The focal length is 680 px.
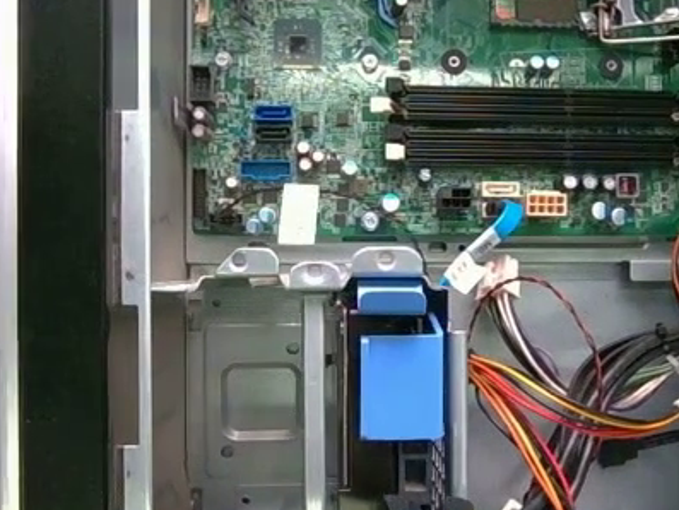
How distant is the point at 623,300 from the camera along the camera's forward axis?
0.320 metres

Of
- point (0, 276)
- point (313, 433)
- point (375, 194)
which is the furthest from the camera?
point (375, 194)

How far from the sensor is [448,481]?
0.573 feet

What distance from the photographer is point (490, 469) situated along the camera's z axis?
1.045ft

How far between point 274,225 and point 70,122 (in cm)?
15.8

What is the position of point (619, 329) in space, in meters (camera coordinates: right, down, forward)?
(0.137, 0.036, 0.320)

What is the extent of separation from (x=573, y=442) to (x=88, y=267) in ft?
0.646

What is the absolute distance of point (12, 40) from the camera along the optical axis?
152mm

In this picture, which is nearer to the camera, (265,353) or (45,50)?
(45,50)

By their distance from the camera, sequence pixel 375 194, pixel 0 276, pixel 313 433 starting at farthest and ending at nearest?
pixel 375 194 → pixel 313 433 → pixel 0 276

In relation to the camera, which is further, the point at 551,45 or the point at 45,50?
the point at 551,45

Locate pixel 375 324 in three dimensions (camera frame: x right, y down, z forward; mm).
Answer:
(9, 18, 171)

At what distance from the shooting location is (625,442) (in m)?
0.318

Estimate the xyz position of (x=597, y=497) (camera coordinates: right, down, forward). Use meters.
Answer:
(0.127, 0.119, 0.322)

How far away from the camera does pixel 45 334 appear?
0.151 m

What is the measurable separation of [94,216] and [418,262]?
7.5cm

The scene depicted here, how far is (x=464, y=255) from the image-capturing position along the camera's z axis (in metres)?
0.260

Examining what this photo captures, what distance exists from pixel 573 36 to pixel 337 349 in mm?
218

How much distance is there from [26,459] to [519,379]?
0.174m

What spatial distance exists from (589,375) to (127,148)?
21.1cm

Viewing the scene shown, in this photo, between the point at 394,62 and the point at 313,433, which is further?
the point at 394,62

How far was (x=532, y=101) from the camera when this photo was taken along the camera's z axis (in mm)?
306

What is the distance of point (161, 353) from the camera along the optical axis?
10.86 inches
